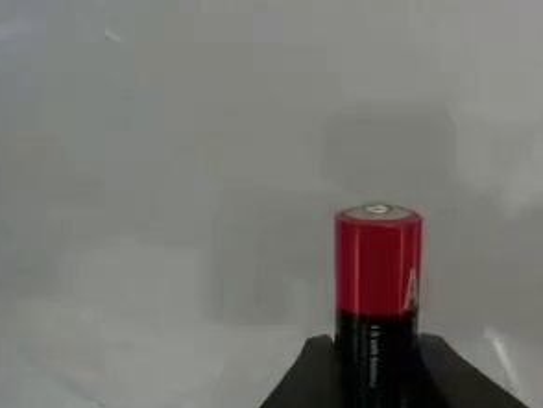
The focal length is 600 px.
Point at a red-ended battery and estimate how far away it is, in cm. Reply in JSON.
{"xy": [379, 228], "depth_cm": 8.8}
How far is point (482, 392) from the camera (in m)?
0.08
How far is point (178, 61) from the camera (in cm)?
15.0
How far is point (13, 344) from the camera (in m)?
0.17
